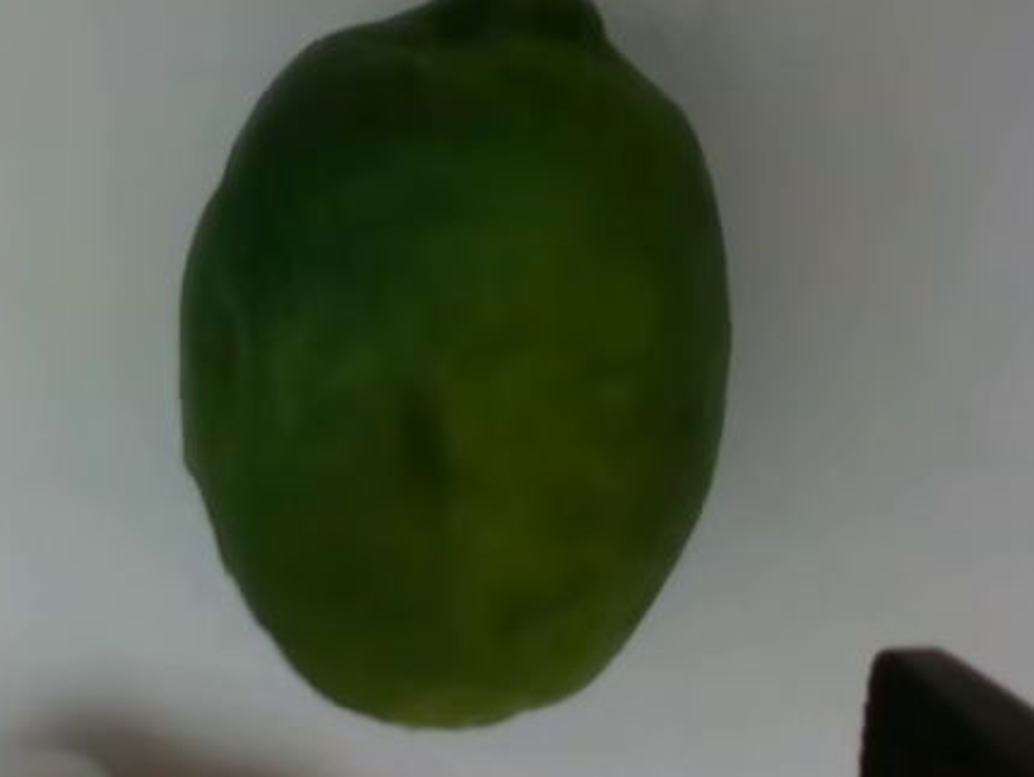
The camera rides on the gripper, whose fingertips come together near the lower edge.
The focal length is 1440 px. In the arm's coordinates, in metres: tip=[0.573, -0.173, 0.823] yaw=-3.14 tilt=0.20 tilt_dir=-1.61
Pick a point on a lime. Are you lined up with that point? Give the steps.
Lime: at (462, 347)
Going straight down, the gripper lands at: (353, 564)
Offset right in the picture ≈ 0.012 m
Offset up in the picture ≈ 0.025 m
Picture right, in the arm's axes = (cos(yaw), sin(yaw)) = (cos(-3.14), sin(-3.14)) = (-1.000, -0.002)
Picture up, in the arm's axes = (-sin(yaw), cos(yaw)) = (0.002, -1.000)
Move = offset right * picture right + offset up * picture up = 0.012 * (-1.000, -0.002) + 0.025 * (0.002, -1.000) = (-0.012, -0.025) m
Target = tip + move = (0.573, -0.173) + (-0.012, -0.025) = (0.561, -0.198) m
Length of the move = sqrt((-0.012)^2 + (-0.025)^2) = 0.028 m
Lined up (within 0.02 m)? 0.028 >= 0.02, so no
